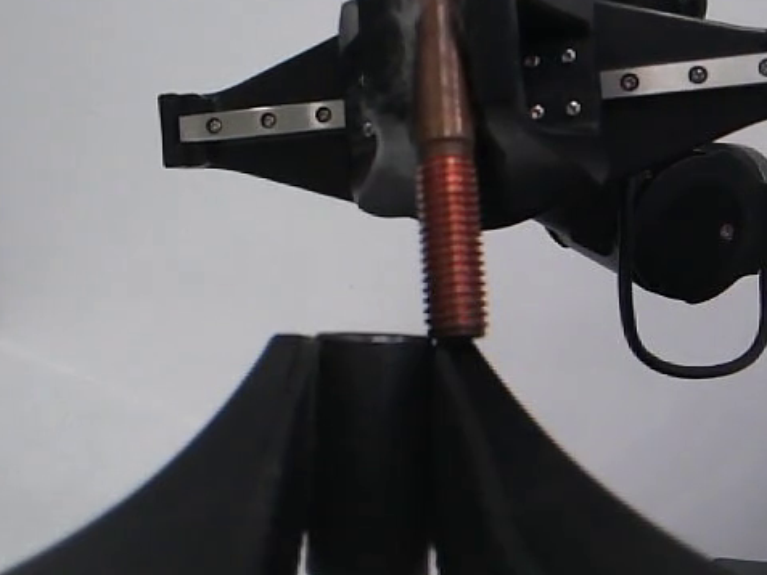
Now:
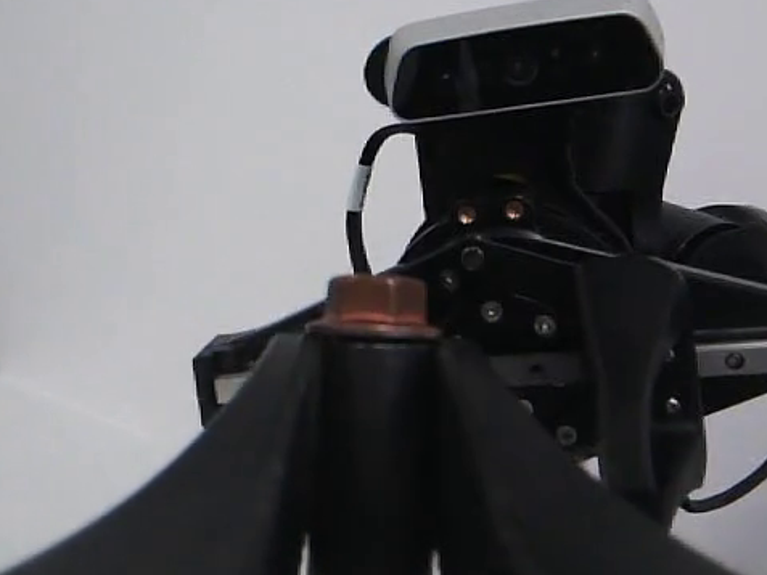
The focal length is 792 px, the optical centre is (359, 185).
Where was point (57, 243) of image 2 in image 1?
[50, 206]
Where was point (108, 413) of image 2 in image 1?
[103, 378]
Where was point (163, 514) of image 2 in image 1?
on the gripper
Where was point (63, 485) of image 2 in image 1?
[55, 449]
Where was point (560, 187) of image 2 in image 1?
moved
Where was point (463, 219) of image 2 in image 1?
moved
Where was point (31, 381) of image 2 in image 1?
[26, 345]
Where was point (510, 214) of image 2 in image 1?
moved
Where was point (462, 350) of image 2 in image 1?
on the gripper
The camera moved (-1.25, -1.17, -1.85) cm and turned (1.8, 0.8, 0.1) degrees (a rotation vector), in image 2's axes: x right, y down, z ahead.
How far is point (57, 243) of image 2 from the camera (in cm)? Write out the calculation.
Same point in image 1: (50, 206)
Lens distortion: small
Corrected for the turn = (50, 206) rotated by (-1.8, -0.8, -0.1) degrees = (37, 232)
Parallax in x = 37 - 57 = -20 px
Pixels from centre = 37 - 359 = -322 px
Depth = (focal length × move right - pixels from centre × move ahead) / parallax = (792 × (-1.25) - (-322) × (-1.85)) / (-20) = (-990 - 595.7) / (-20) = -1585.7 / (-20) = 79.3 cm
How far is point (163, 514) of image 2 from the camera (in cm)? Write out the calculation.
Same point in image 1: it moves with the camera, so can't triangulate
Estimated depth ≈ 7.1 cm
